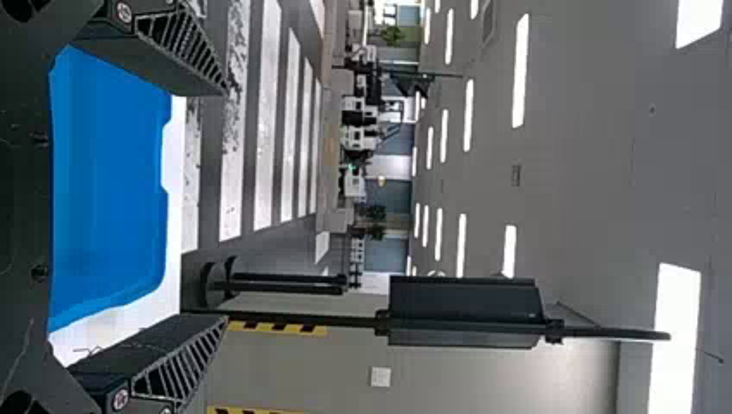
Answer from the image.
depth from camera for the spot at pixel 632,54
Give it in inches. 95.9 in
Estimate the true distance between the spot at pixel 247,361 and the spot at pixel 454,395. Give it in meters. 1.381 m
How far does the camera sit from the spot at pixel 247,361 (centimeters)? 245.0 cm
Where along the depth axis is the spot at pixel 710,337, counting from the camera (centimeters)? 174.5 cm
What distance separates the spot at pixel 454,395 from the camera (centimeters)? 243.9 cm
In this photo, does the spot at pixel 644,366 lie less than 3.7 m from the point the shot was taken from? yes
